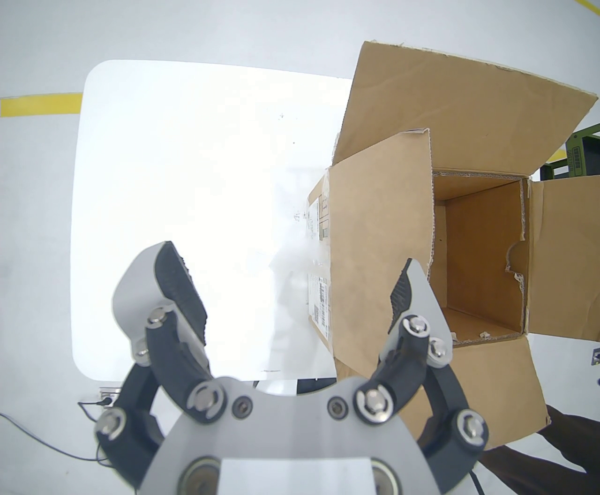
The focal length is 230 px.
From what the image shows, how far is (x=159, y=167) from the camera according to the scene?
0.40 meters

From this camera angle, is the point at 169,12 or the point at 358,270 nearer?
the point at 358,270

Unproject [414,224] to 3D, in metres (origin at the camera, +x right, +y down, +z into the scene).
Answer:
(0.098, -0.020, 0.178)

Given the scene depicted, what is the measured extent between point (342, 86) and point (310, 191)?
0.746 ft

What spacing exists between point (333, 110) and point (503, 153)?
29.8 cm

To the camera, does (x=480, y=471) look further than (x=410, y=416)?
Yes

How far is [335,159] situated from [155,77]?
1.308ft

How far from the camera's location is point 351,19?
1.08m

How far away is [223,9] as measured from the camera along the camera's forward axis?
994 mm

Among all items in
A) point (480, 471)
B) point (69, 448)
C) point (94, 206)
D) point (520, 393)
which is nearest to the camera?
point (520, 393)

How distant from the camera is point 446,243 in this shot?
463mm

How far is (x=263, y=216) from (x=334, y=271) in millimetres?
207

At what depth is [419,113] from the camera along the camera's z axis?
0.728 ft

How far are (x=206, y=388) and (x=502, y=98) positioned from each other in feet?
1.12

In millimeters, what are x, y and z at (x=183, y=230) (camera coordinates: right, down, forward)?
(-199, -34, 405)

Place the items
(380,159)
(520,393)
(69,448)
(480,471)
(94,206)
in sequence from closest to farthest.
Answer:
(380,159) → (520,393) → (94,206) → (69,448) → (480,471)

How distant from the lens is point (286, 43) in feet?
3.40

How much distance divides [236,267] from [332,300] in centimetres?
21.1

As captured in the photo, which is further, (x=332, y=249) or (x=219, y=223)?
(x=219, y=223)

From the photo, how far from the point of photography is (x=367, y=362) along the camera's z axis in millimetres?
216

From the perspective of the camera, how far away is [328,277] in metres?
0.29

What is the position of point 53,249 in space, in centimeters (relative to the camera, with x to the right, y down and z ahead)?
(-102.6, -0.2, 89.5)

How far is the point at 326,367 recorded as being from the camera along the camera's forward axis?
438mm
